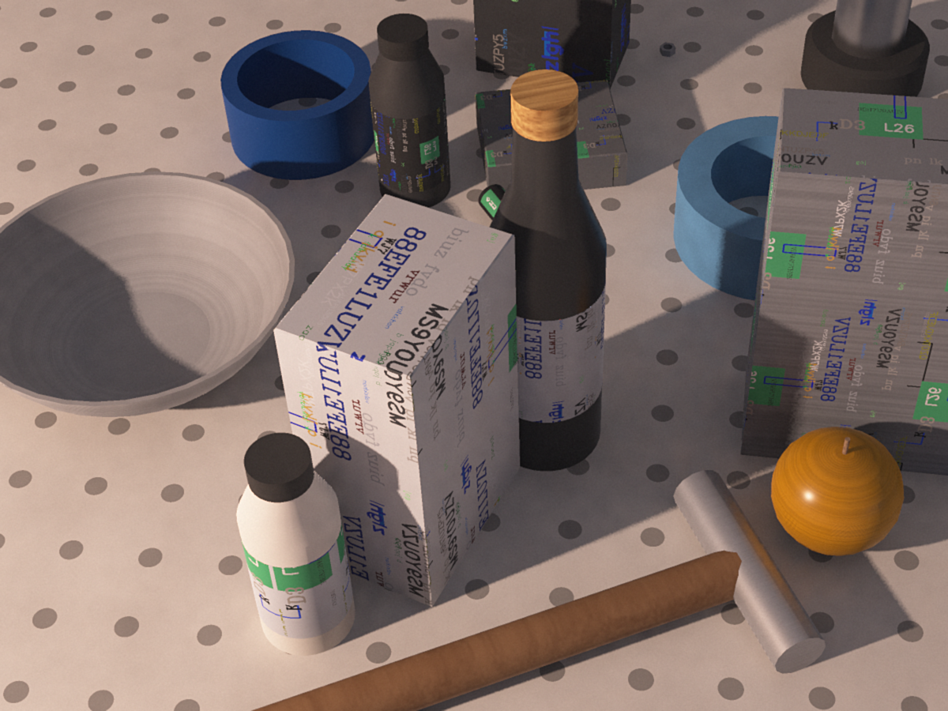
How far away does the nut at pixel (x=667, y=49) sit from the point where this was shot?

1110 millimeters

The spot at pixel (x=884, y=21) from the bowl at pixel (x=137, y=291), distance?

500 millimeters

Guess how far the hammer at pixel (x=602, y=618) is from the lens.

761 millimeters

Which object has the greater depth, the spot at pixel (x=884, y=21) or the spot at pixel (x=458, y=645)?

the spot at pixel (x=884, y=21)

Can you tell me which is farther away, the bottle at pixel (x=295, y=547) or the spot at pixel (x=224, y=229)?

the spot at pixel (x=224, y=229)

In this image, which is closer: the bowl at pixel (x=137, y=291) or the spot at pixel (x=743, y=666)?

the spot at pixel (x=743, y=666)

